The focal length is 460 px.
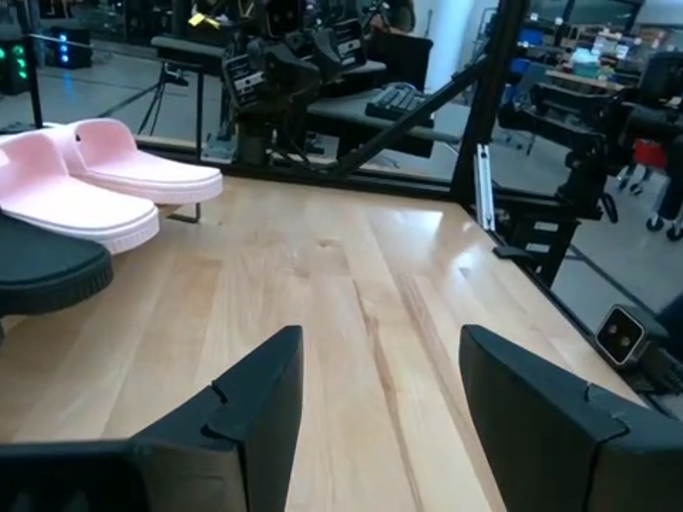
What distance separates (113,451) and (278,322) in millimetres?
379

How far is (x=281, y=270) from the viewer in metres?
0.492

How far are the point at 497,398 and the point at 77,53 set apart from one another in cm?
532.9

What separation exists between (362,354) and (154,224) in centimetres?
20.5

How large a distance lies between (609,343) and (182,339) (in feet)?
1.284

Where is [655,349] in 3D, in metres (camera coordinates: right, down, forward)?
(0.283, 0.084, 0.412)

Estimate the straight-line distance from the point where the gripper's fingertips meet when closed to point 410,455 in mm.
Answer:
223

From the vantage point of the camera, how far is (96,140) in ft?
1.588

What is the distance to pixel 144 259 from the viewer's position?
469 millimetres

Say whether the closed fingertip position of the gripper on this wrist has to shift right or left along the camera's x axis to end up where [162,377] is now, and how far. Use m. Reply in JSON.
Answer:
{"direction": "left", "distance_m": 0.137}

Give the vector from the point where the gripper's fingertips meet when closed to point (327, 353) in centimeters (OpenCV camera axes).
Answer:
(-2.1, 6.0, 27.1)

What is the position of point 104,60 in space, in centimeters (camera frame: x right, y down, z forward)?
(-236.5, -195.1, 456.3)

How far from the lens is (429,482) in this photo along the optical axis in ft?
0.926

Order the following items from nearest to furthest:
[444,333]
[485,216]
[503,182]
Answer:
[444,333]
[485,216]
[503,182]

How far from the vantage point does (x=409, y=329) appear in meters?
0.432

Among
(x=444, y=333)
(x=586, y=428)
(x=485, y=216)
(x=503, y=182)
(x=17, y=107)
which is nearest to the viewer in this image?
(x=586, y=428)

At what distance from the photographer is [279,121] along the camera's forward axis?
0.731 m

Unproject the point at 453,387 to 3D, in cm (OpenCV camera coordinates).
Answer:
(8.9, 10.5, 36.6)

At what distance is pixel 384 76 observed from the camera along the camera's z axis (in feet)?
5.208

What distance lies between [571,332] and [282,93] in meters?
0.419

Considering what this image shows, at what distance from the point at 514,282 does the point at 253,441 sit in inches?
21.10

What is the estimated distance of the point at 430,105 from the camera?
0.754m

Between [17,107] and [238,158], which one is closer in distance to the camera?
[238,158]

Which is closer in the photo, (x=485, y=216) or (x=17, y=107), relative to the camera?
(x=485, y=216)

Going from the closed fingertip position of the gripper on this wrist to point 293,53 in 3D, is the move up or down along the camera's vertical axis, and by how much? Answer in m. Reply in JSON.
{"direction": "up", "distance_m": 0.268}

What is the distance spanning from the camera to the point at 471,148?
795mm
